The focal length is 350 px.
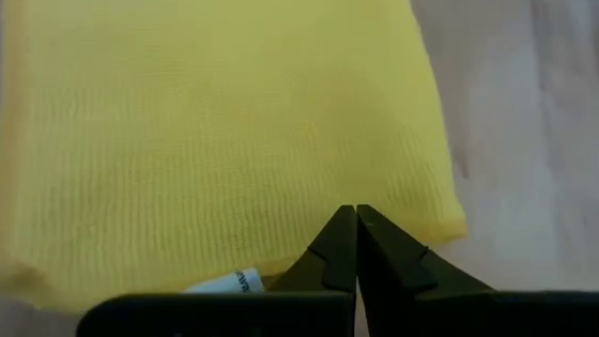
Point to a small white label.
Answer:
[225, 282]

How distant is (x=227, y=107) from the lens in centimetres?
12.4

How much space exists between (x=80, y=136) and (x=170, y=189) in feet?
0.10

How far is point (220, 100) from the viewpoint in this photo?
0.406 ft

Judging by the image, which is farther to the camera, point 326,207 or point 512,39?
point 512,39

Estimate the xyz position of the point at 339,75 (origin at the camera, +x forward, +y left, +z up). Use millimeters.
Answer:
(137, -16, 37)

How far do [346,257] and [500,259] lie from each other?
106 millimetres

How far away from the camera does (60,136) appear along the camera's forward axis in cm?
10.6

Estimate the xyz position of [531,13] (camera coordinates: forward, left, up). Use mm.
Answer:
(192, -135, 91)

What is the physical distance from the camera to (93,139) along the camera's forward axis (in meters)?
0.11

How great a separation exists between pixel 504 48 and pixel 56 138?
0.664 feet

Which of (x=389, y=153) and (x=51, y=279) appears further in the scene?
(x=389, y=153)

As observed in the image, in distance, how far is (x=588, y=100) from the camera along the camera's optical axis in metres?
0.19

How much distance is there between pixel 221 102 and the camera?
0.12 m

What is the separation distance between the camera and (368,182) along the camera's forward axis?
12.7cm

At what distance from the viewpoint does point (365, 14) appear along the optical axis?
0.15m

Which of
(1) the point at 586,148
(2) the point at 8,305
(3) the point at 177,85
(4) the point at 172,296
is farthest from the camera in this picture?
(1) the point at 586,148

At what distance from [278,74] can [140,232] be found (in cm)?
7.3
